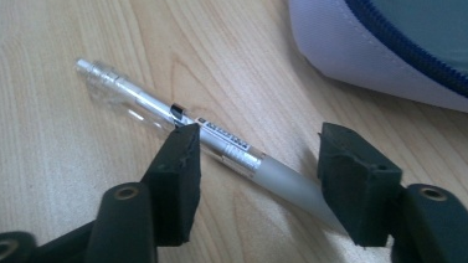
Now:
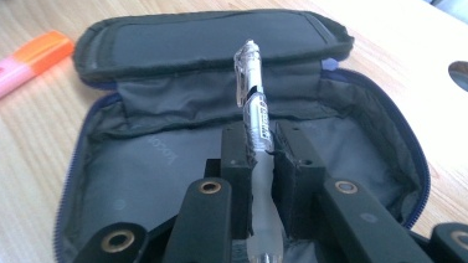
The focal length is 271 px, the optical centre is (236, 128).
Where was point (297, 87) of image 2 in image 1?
out of view
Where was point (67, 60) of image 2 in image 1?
out of view
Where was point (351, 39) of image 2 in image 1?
out of view
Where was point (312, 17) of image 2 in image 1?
out of view
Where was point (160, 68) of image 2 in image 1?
out of view
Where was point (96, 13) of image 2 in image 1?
out of view
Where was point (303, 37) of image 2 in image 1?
out of view
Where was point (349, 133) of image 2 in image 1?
out of view
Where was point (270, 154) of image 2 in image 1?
moved
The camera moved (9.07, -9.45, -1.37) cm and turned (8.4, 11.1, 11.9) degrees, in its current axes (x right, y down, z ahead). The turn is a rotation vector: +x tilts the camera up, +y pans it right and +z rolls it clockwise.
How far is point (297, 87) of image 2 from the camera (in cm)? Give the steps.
Match in image 1: out of view, so can't triangulate
Depth by eye ≈ 21.3 cm
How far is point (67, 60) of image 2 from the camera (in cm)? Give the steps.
Match in image 1: out of view, so can't triangulate
Depth by eye ≈ 23.4 cm
